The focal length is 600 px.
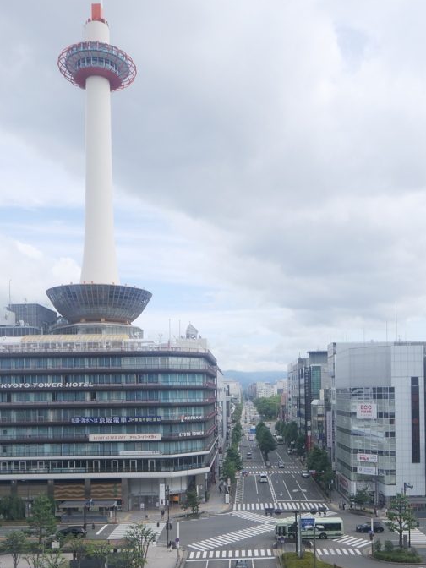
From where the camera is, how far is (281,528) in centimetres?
6335

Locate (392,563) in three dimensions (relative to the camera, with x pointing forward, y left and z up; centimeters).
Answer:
(5529, -1806, -2841)

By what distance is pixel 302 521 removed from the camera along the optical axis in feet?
207

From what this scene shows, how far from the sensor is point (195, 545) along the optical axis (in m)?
63.6

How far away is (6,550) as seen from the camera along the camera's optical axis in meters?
62.8

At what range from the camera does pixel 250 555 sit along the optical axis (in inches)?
2314

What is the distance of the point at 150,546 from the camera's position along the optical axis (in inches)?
2500

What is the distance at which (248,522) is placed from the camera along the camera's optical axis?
74303 millimetres

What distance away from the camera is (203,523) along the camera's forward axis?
7447 centimetres

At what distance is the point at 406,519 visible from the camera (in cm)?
5789
